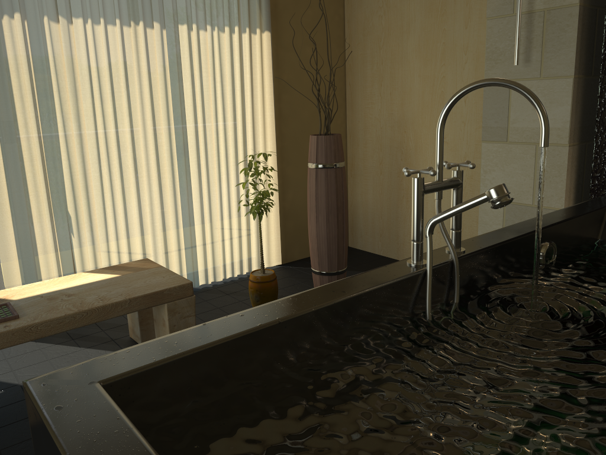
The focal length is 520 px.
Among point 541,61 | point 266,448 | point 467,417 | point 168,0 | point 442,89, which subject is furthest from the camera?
point 442,89

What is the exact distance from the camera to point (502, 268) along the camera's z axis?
5.07ft

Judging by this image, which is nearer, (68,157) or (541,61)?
(541,61)

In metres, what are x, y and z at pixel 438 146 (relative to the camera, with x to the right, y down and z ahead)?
(0.35, -0.19, 1.34)

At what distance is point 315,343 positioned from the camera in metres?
1.11

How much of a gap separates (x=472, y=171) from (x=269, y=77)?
1.46 metres

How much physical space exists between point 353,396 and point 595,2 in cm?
231

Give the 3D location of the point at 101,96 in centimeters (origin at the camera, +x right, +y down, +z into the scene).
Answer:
(-110, -67, 286)

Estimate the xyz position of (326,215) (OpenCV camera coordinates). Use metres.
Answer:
(0.14, -0.02, 3.03)

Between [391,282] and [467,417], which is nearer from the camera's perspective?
[467,417]

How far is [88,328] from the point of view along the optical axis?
113 inches

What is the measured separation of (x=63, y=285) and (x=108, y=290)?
243 mm

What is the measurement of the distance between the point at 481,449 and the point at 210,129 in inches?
109

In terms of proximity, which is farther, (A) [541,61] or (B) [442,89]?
(B) [442,89]

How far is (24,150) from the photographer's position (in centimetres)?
266

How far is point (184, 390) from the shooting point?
93 cm

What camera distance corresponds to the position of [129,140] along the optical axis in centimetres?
300

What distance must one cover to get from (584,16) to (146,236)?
2.54m

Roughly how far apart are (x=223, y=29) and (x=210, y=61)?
0.70 feet

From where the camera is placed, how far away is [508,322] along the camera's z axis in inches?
50.2

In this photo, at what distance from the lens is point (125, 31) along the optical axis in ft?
9.44

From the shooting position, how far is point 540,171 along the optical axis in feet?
4.10

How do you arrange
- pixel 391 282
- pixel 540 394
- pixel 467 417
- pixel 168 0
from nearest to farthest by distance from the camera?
pixel 467 417 < pixel 540 394 < pixel 391 282 < pixel 168 0
